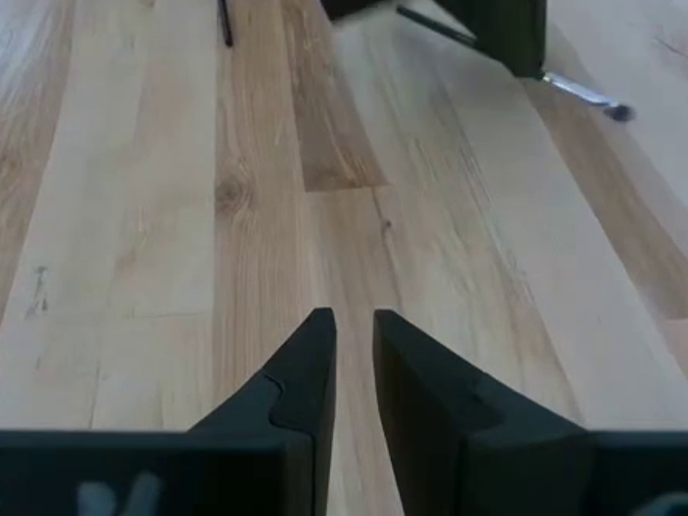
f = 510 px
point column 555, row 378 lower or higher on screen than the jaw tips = lower
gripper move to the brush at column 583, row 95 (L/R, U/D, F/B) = 145 millimetres right, then 33 millimetres up, then 195 millimetres forward
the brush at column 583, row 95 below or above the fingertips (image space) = above
